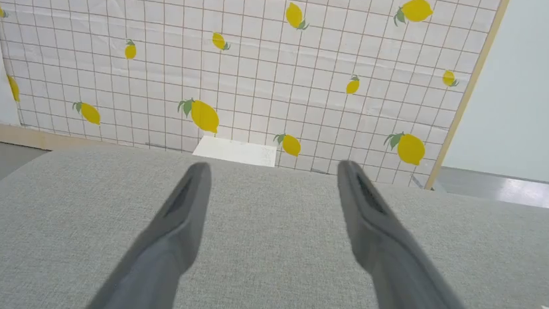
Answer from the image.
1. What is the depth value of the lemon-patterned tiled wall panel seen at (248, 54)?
816 millimeters
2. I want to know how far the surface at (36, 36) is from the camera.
811 millimeters
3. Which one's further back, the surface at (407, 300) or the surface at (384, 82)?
The surface at (384, 82)
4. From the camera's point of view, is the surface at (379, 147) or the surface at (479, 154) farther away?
The surface at (479, 154)
